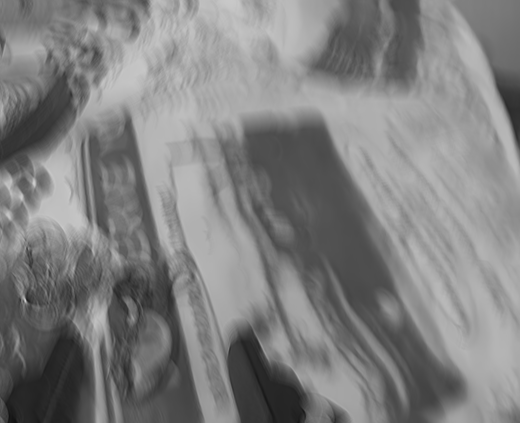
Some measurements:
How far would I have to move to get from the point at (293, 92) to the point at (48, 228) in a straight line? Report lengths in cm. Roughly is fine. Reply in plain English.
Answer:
Best guess: 18 centimetres.
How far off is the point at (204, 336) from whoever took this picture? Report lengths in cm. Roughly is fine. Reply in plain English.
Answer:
Roughly 13 centimetres from the viewpoint.
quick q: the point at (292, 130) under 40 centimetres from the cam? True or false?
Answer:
True.
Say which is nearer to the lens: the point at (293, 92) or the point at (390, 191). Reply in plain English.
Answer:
It looks like the point at (390, 191) is nearer.
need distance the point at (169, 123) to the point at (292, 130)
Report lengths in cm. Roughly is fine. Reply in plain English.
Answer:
About 7 centimetres, straight-line.
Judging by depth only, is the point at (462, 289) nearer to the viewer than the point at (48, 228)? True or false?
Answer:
False.
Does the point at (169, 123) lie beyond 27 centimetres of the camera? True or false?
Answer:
False.
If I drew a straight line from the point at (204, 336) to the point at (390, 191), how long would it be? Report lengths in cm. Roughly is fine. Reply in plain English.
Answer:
Straight line: 14 centimetres.
